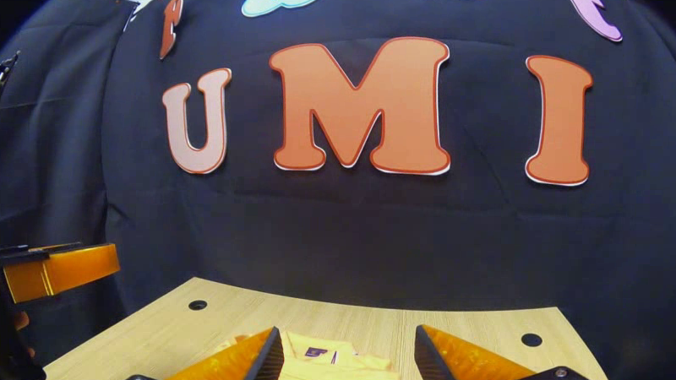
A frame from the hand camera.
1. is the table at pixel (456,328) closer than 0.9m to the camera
Yes.
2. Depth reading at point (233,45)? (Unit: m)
Approximately 0.558m.
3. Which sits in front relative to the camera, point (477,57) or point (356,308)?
Point (477,57).
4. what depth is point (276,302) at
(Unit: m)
Approximately 0.635m.
